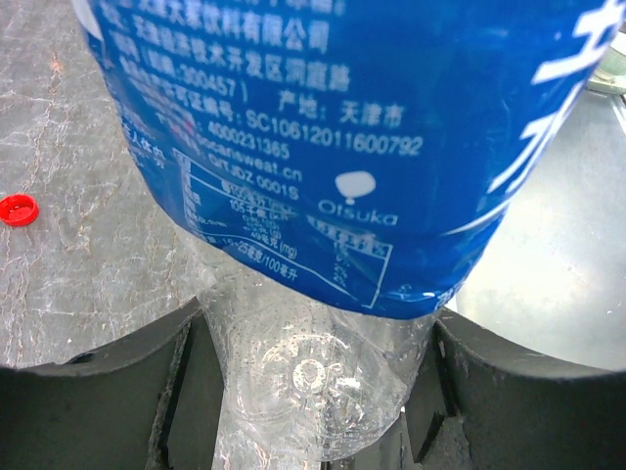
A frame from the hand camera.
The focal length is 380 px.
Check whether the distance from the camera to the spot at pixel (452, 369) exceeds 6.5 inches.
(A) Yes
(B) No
B
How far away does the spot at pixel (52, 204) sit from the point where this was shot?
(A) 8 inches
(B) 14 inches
B
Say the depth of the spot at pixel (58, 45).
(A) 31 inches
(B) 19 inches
B
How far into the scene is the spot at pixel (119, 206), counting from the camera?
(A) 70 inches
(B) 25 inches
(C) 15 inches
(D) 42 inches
C
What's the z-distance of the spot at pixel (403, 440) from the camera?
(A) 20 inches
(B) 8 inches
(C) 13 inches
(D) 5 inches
C
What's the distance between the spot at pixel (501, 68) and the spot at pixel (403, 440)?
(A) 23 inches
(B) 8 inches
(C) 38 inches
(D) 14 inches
D
